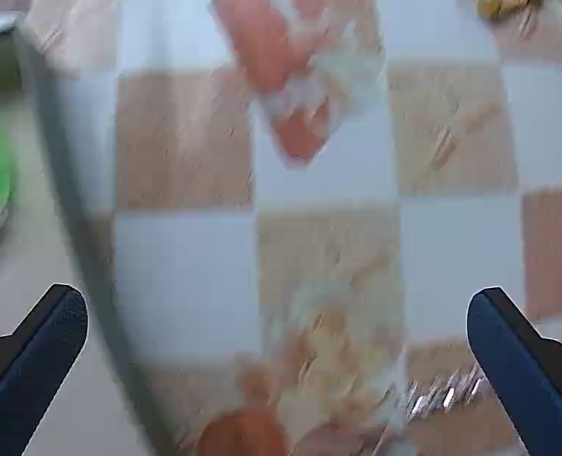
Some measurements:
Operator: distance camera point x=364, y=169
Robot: Roughly 199 millimeters from the viewpoint.
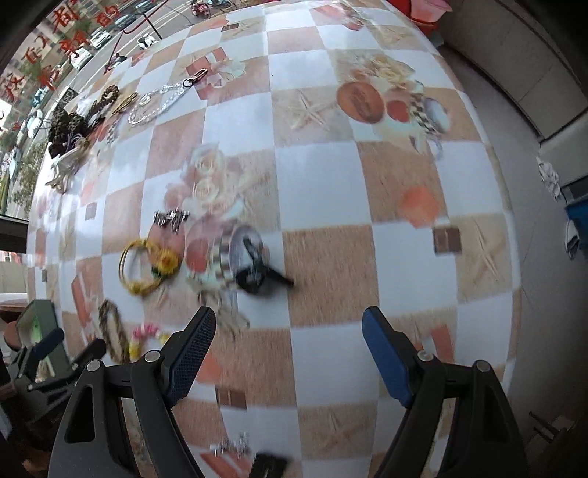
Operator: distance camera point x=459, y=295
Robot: Roughly 130 millimeters from the viewpoint.
